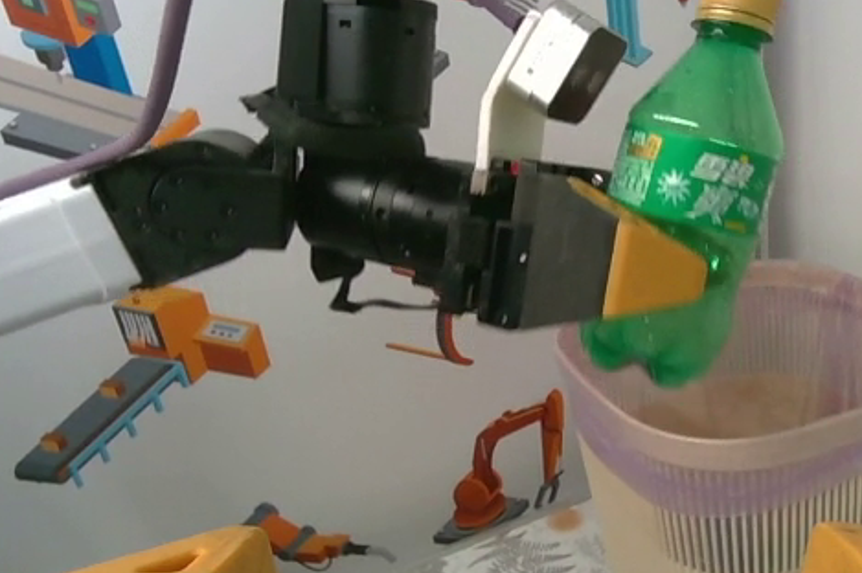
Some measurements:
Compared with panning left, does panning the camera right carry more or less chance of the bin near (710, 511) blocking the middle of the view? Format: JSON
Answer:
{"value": "more"}
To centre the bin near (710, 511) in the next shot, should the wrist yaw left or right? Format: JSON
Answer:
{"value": "right"}
